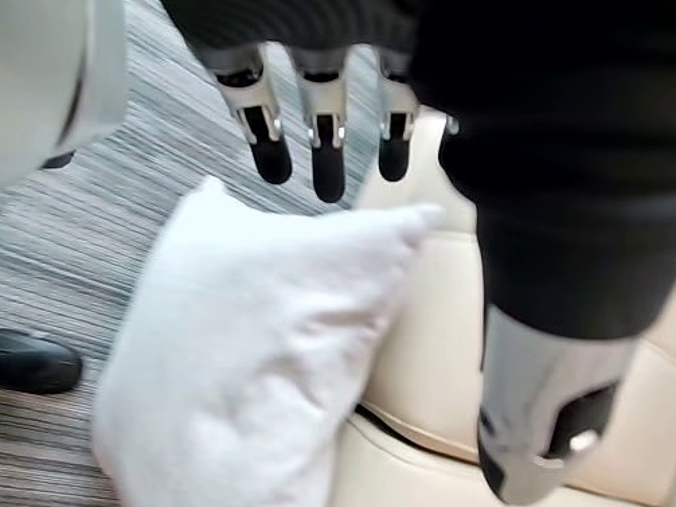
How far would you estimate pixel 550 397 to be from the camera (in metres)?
0.073

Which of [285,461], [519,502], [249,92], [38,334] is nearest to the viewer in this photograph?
[519,502]

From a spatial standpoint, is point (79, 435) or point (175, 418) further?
point (79, 435)

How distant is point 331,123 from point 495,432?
0.393ft

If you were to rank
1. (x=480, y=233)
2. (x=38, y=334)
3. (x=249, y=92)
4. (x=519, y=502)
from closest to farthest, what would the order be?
(x=480, y=233)
(x=519, y=502)
(x=249, y=92)
(x=38, y=334)

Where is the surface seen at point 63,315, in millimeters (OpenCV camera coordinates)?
(-355, 81, 565)

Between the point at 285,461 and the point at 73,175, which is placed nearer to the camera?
the point at 285,461

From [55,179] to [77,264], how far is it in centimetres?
11.2

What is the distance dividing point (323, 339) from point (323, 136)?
197 mm

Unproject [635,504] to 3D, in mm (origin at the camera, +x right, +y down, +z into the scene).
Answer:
(420, 356, 538)

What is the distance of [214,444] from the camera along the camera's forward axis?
33.0 cm

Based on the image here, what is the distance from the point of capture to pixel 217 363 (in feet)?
1.149

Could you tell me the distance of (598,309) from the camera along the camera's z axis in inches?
2.34

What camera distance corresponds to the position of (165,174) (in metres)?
0.629

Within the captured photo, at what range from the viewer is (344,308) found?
0.324 m

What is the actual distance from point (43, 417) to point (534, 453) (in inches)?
25.45

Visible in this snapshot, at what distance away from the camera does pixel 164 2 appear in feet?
0.251

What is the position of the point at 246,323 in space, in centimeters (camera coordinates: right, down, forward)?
(-7.6, 5.8, 34.9)

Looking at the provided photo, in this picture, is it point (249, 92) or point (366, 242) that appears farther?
point (366, 242)

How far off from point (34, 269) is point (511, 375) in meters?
0.633

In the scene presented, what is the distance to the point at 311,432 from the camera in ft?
1.041

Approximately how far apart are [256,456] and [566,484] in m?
0.363

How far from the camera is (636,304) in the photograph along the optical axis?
0.059 meters
